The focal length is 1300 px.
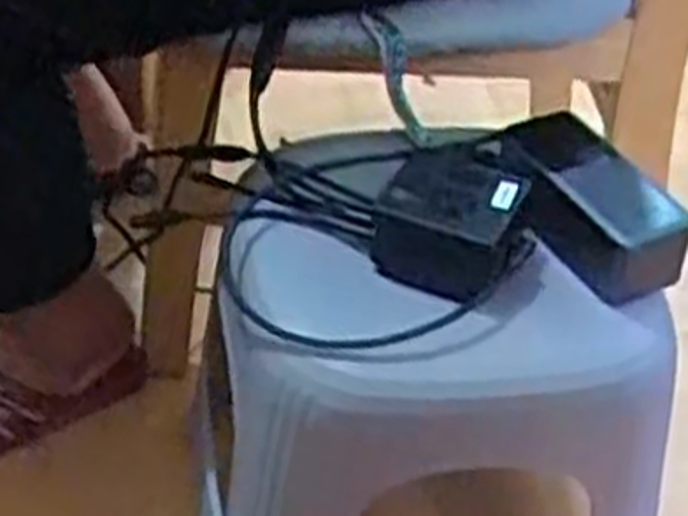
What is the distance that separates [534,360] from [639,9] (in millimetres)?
334

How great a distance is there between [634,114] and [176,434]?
17.79 inches

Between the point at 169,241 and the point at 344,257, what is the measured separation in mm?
278

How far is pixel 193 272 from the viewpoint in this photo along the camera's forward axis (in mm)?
1073

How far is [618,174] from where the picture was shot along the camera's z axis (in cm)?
75.8

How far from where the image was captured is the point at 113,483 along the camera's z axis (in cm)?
103.5

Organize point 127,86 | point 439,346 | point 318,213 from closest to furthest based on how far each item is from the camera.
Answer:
point 439,346, point 318,213, point 127,86

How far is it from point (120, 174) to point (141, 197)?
0.083ft

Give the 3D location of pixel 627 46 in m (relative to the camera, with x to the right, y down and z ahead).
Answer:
(0.208, -0.156, 0.991)

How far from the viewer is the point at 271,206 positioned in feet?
2.743

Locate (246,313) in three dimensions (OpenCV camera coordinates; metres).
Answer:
(-0.058, 0.033, 0.767)

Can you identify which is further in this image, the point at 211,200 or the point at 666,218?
the point at 211,200

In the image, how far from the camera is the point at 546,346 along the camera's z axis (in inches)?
29.72

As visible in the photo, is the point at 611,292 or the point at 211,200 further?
the point at 211,200

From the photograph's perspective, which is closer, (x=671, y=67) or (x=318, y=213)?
(x=318, y=213)

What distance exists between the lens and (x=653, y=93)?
1.073 metres

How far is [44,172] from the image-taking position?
1011 millimetres

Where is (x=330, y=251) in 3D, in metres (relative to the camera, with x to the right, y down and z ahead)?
(-0.008, -0.004, 0.815)

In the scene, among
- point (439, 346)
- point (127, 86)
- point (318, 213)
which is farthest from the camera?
point (127, 86)

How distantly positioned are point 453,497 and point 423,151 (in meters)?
0.218

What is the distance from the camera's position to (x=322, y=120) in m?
1.353

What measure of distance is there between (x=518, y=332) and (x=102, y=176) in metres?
0.395

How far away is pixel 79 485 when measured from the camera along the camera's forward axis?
3.382 ft
